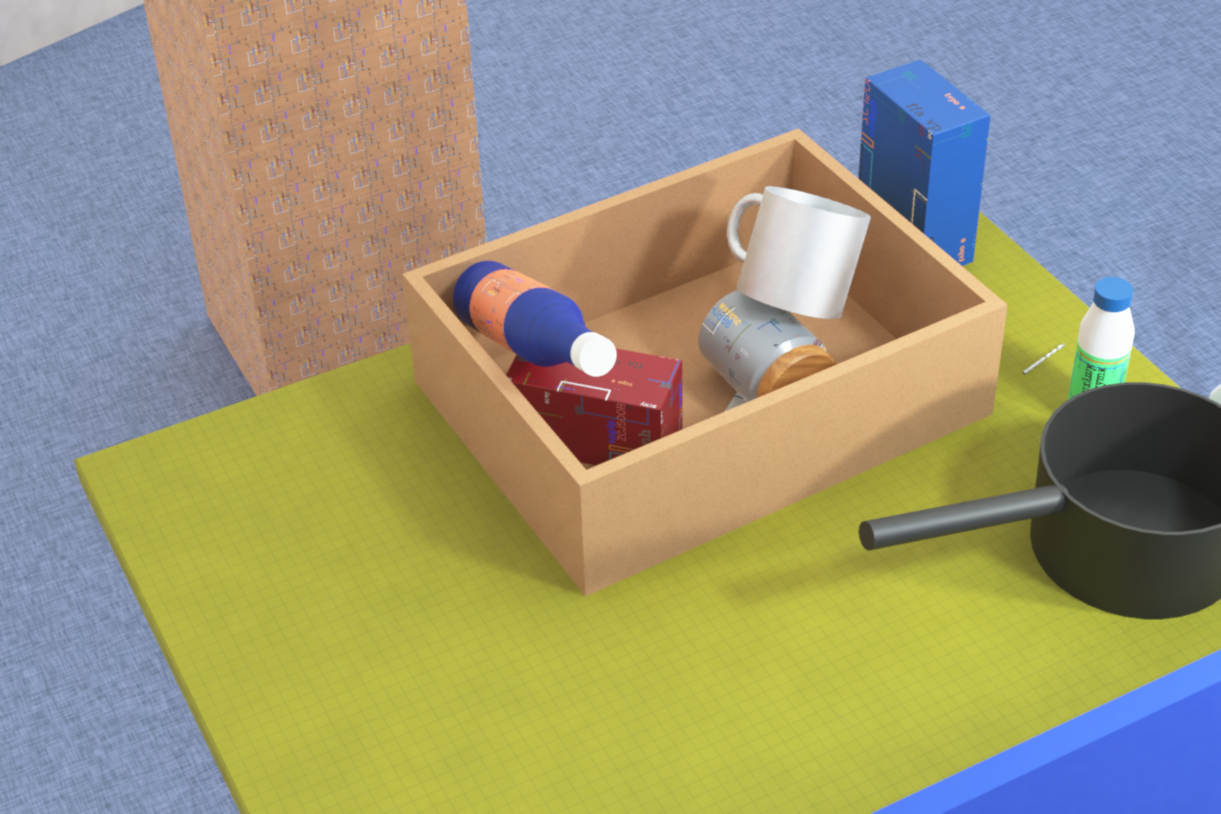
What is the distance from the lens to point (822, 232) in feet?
5.427

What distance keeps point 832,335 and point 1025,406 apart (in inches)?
7.27

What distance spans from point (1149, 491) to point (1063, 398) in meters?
0.129

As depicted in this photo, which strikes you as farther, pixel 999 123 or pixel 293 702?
pixel 999 123

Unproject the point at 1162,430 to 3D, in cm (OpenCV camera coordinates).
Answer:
(44.4, 1.9, 163.7)

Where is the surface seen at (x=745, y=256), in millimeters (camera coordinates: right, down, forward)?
(113, -126, 1706)

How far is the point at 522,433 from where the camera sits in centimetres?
158.0

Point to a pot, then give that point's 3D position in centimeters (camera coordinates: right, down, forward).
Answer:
(1123, 478), at (41.9, 5.9, 166.4)

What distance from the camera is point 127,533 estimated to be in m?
1.652

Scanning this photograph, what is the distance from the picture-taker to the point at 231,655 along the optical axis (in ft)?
5.090

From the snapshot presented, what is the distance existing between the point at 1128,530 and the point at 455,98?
63.70 inches

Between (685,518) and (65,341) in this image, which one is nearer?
(685,518)

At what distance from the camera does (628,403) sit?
1634 millimetres

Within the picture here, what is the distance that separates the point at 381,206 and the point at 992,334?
57.44 inches

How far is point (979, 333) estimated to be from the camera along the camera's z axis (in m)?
1.655

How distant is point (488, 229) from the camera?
3.496 meters

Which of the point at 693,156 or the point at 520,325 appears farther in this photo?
the point at 693,156

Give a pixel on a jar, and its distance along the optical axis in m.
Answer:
(759, 346), 1.687 m

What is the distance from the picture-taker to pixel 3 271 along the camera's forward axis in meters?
3.442
